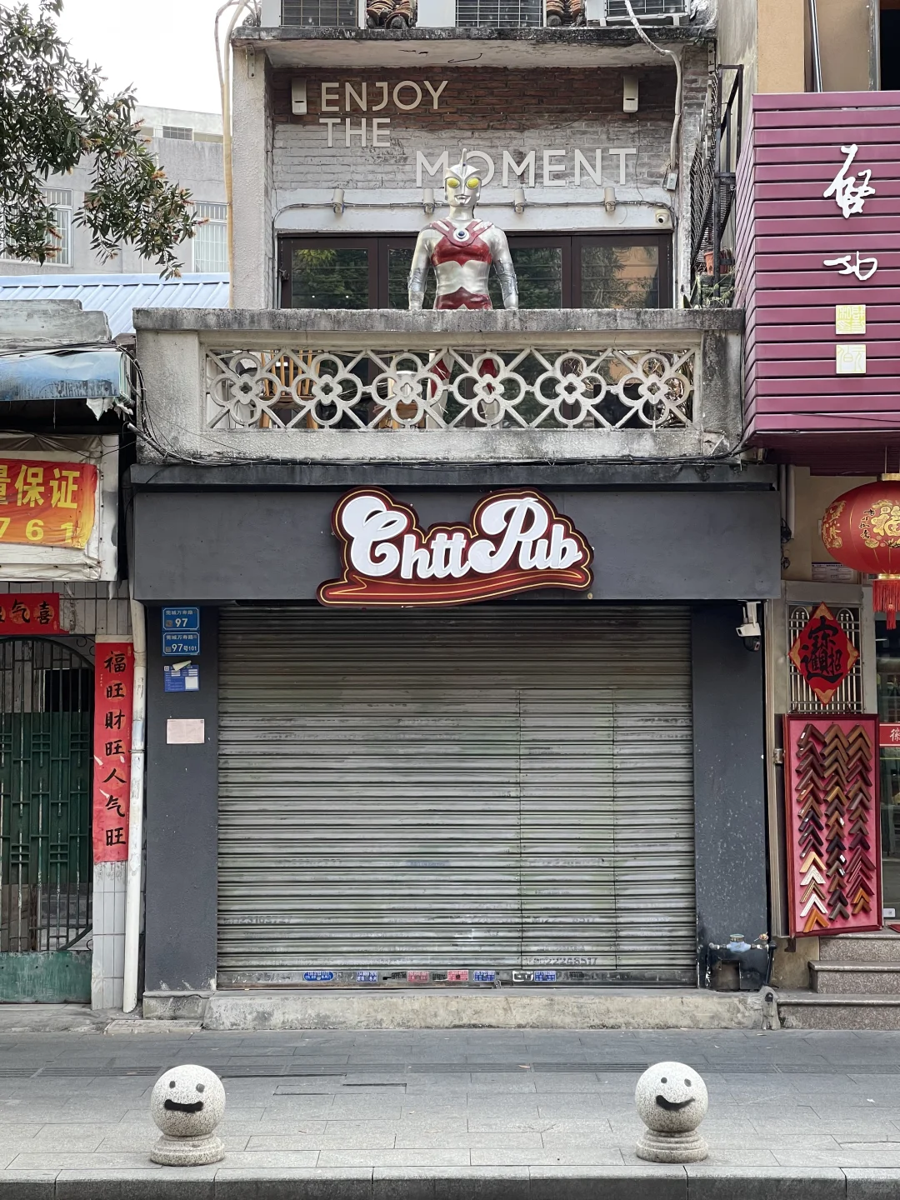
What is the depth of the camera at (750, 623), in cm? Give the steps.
Opposite edges: (750, 601), (750, 651)
True span ≈ 27.7 cm
Span in the image = 651 - 601 = 50 px
Focal length ≈ 2210 px
Distance = focal length · true span / span in the image = 2210 · 27.7 / 50 = 1224.3 cm
